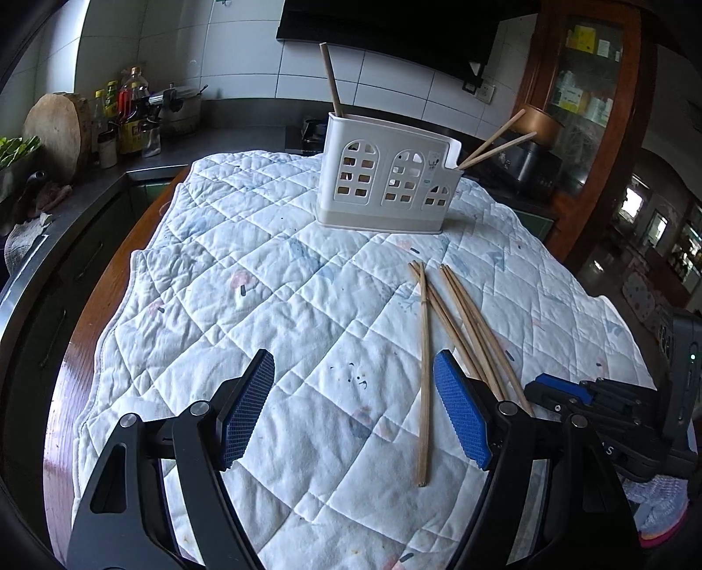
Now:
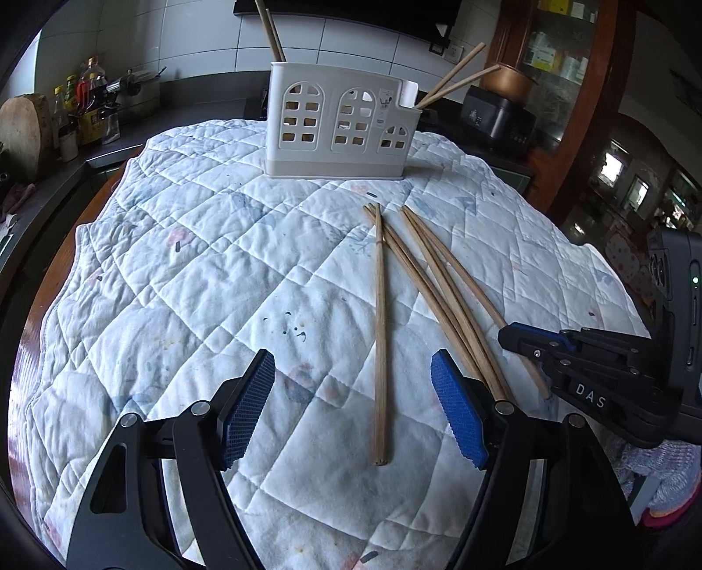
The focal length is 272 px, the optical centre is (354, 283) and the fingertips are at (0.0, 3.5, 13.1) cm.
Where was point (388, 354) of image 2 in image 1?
[430, 401]
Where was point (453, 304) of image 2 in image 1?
[482, 359]
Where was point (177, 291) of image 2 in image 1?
[247, 335]
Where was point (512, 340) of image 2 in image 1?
[536, 394]
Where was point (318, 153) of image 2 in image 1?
[369, 207]
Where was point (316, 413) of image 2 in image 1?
[374, 446]
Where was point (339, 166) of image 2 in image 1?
[386, 220]
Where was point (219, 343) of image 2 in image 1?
[291, 386]
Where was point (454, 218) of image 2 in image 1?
[485, 275]
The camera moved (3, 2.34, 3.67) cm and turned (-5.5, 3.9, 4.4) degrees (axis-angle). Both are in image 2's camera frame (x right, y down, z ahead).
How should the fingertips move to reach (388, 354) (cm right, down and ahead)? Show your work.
Match in image 1: (430, 401)
Lens distortion: too large to triangulate
Depth by eye ≈ 16.4 cm
Right of the camera ≈ 2.2 cm
Down from the camera ≈ 4.4 cm
Offset = (right, down, depth) − fingertips = (2.2, 4.4, 16.4) − (0.0, 3.5, 13.1) = (2.2, 0.9, 3.3) cm
Would the fingertips close on that exact spot? no
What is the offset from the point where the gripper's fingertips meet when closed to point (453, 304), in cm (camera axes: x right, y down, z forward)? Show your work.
Match in image 1: (482, 359)
Lens distortion: too large to triangulate
Depth by eye ≈ 20.0 cm
Right of the camera ≈ 7.7 cm
Down from the camera ≈ 1.6 cm
Offset = (right, down, depth) − fingertips = (7.7, 1.6, 20.0) − (0.0, 3.5, 13.1) = (7.7, -1.9, 6.9) cm
Would the fingertips close on that exact spot? no
